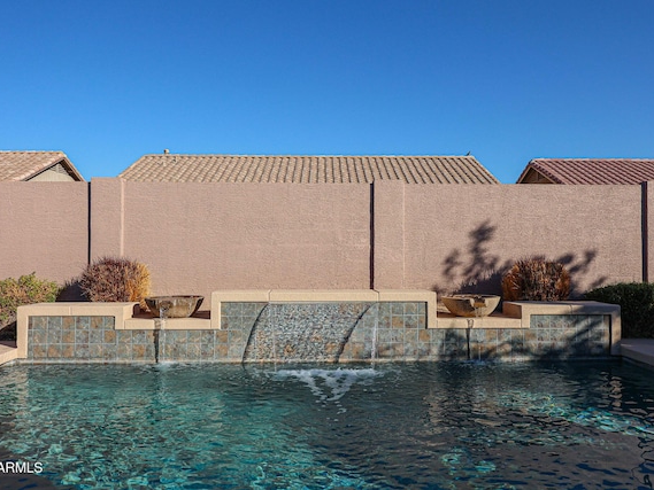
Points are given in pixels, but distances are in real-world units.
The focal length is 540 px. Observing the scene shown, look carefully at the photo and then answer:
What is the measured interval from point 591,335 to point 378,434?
539 cm

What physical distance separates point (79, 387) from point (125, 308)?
199 centimetres

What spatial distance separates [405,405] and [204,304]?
658cm

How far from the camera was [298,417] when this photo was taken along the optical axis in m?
5.80

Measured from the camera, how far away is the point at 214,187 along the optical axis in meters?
11.9

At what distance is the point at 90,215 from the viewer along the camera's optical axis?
1162 centimetres

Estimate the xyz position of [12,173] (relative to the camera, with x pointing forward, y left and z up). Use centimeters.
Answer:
(1665, 972, 220)

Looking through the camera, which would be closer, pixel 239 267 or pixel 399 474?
pixel 399 474

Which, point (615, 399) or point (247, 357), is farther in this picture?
point (247, 357)

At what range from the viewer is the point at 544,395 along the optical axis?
6681 mm

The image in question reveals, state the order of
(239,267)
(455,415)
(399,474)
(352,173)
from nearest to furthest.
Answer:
(399,474), (455,415), (239,267), (352,173)

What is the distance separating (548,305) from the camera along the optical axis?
9074 millimetres

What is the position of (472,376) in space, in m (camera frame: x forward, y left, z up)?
(7.63, -2.07, -1.87)

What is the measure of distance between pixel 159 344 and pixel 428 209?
6436 millimetres

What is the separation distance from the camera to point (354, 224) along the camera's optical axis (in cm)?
1194

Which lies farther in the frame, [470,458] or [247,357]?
[247,357]

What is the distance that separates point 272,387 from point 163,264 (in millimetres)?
5676

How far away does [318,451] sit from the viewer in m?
4.84

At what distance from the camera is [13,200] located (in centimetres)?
1165

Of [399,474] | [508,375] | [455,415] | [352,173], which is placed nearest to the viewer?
[399,474]

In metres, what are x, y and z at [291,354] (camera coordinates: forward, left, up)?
(8.74, 0.58, -1.77)

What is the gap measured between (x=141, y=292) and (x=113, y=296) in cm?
66

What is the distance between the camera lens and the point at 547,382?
7.34 m
